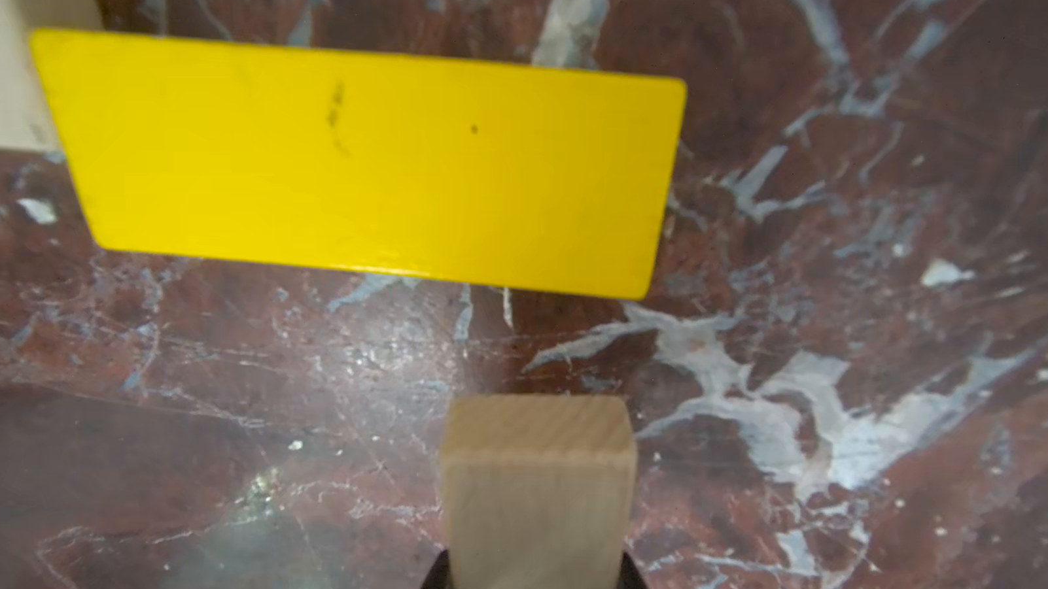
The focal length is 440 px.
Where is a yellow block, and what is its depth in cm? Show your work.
Pixel: (433, 168)
Edge pixels: (59, 133), (667, 190)
Apparent span = √((667 − 59)² + (190 − 133)²) = 611 px
Physical span ≈ 8.9 cm
Depth = focal length × physical span ÷ apparent span = 440 × 8.9 ÷ 611 = 6.4 cm
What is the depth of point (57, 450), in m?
0.11
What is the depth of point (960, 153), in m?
0.07
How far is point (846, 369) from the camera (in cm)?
9.0
